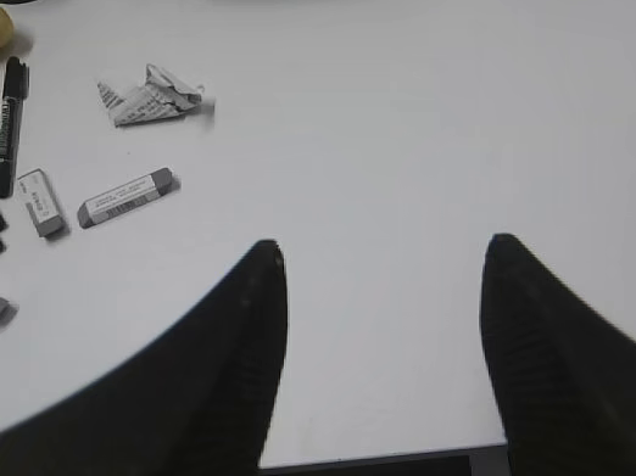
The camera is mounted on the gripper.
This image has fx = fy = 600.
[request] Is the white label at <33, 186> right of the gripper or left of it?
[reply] left
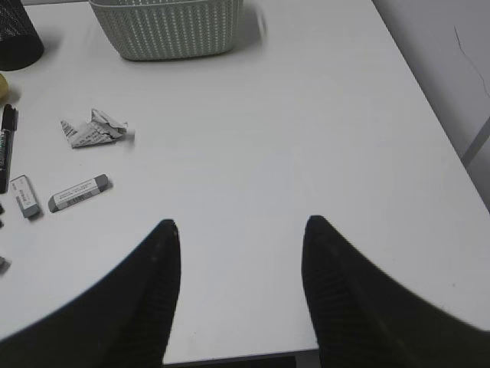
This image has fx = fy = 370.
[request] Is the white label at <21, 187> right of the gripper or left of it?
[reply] left
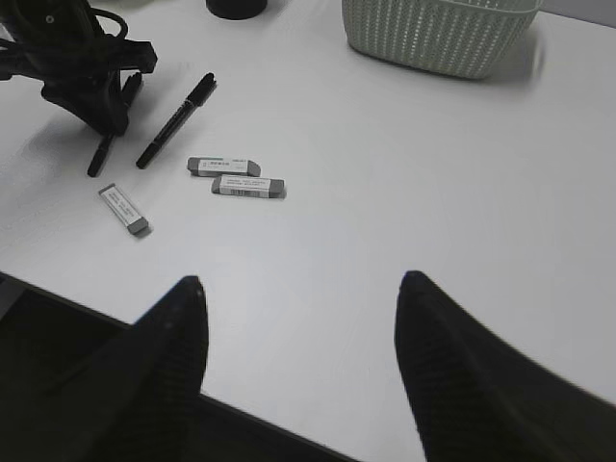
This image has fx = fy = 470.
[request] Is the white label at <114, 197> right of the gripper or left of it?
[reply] left
